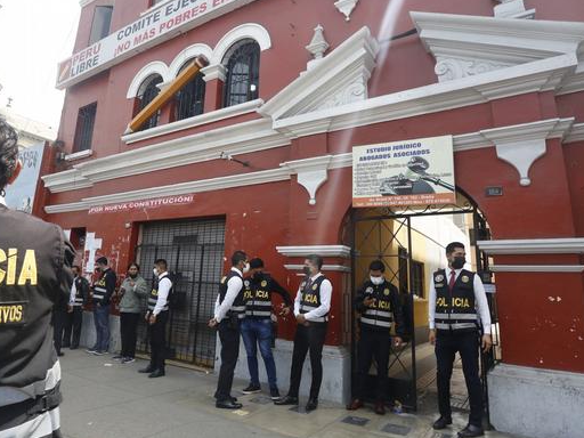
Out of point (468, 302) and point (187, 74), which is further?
point (187, 74)

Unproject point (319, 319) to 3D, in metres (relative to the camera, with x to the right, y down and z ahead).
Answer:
(0.37, 1.40, 5.44)

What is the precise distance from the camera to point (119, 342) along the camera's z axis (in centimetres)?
827

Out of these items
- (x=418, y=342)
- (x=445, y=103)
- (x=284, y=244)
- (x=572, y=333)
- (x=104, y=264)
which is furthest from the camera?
(x=418, y=342)

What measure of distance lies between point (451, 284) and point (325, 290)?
1.58 metres

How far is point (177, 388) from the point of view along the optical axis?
5958 mm

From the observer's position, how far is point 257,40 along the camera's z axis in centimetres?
812

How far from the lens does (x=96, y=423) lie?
4.36 metres

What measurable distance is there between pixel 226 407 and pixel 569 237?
4674 millimetres

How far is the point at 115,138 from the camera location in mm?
10013

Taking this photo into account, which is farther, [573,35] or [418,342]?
[418,342]

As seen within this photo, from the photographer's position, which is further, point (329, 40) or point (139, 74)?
point (139, 74)

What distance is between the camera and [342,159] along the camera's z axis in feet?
20.7

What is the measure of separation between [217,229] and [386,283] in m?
3.78

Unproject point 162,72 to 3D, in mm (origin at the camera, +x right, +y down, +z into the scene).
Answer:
(-3268, -3684, 9483)

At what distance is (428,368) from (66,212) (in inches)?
404

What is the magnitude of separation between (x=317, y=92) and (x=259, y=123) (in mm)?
1363

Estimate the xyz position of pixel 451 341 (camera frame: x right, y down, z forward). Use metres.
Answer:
(1.90, 1.48, 4.87)

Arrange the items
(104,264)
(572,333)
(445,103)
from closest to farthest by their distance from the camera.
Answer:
(572,333), (445,103), (104,264)

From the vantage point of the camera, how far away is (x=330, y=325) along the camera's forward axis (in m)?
5.90

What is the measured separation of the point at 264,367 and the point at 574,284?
4.40 m

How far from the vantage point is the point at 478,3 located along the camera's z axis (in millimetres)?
6153

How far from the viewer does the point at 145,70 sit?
9832 mm
